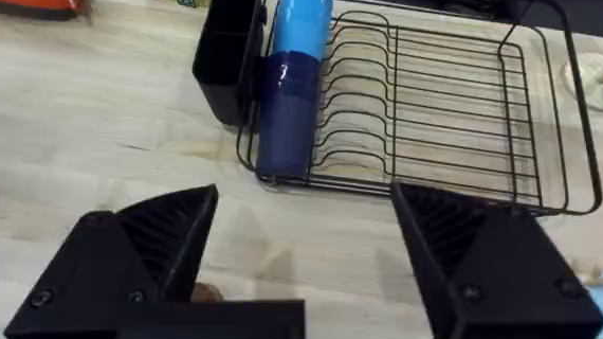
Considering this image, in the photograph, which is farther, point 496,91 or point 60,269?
point 496,91

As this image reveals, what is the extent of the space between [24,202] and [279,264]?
319 mm

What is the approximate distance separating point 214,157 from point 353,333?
0.893 ft

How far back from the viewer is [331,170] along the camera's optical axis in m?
0.511

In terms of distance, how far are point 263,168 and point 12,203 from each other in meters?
0.312

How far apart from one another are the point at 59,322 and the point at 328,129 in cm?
43.7

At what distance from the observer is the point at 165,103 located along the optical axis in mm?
528

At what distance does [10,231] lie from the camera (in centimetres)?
45.7

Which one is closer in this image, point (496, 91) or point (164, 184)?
point (164, 184)

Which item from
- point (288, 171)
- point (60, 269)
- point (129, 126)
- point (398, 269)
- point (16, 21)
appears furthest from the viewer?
point (16, 21)

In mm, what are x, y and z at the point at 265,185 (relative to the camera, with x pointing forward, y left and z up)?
(496, 47, -21)

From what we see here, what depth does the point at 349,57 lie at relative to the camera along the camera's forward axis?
574 mm

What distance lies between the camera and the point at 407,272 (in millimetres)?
472

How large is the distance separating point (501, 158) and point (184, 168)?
42.6cm

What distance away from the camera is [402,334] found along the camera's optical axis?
0.448 metres

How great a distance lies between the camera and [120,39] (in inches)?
22.02

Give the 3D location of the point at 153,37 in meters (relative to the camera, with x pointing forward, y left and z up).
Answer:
(0.564, 0.218, 0.195)

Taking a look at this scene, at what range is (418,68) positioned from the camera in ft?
1.887

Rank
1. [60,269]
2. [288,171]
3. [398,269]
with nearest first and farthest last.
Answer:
[60,269], [288,171], [398,269]

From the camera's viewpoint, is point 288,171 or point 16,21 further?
point 16,21

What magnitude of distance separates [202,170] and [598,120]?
22.35 inches

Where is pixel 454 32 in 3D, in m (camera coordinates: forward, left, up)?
(0.603, -0.240, 0.216)

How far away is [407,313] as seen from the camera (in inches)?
17.96
